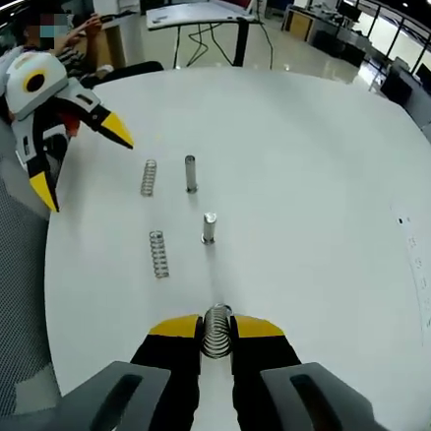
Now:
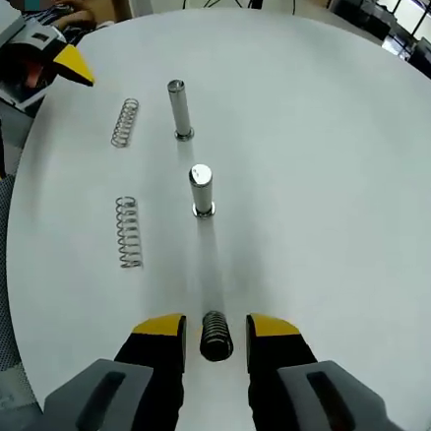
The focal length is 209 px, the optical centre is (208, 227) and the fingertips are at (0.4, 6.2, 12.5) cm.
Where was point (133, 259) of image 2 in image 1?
[163, 271]
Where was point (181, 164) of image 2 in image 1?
[192, 210]
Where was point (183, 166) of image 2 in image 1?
[193, 212]
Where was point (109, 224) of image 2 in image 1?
[144, 250]
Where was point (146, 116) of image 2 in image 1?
[161, 172]
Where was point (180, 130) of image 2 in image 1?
[189, 186]
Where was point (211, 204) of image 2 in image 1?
[213, 234]
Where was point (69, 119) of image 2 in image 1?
[98, 168]
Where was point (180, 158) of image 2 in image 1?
[191, 206]
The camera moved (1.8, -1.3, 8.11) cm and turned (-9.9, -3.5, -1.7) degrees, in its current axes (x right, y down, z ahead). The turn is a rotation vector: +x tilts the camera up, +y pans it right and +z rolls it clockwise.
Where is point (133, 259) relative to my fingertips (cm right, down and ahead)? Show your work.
In image 1: (163, 271)
Lens distortion: small
Corrected for the turn = (163, 271) rotated by (9.9, 3.5, 1.7) degrees = (176, 233)
Parallax in x = 176 - 133 = 43 px
Pixels from centre = 176 - 208 = -32 px
Depth = (focal length * move right - pixels from centre * move ahead) / parallax = (209 * 1.8 - (-32) * 8.11) / 43 = (376.2 - (-259.52)) / 43 = 635.72 / 43 = 14.8 cm
Right of the camera ≈ -5.6 cm
Down from the camera ≈ 2.4 cm
Offset = (right, down, depth) - fingertips = (-5.6, 2.4, 14.8) - (0.4, 6.2, 12.5) = (-6.0, -3.8, 2.3) cm
Between the fingers? no
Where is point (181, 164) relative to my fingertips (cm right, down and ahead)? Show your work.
In image 1: (192, 210)
Lens distortion: small
Corrected for the turn = (192, 210) rotated by (9.9, 3.5, 1.7) degrees = (206, 173)
Parallax in x = 206 - 181 = 25 px
Pixels from centre = 206 - 208 = -2 px
Depth = (focal length * move right - pixels from centre * move ahead) / parallax = (209 * 1.8 - (-2) * 8.11) / 25 = (376.2 - (-16.22)) / 25 = 392.42 / 25 = 15.7 cm
Right of the camera ≈ -2.1 cm
Down from the camera ≈ -4.9 cm
Offset = (right, down, depth) - fingertips = (-2.1, -4.9, 15.7) - (0.4, 6.2, 12.5) = (-2.5, -11.1, 3.2) cm
Between the fingers? no
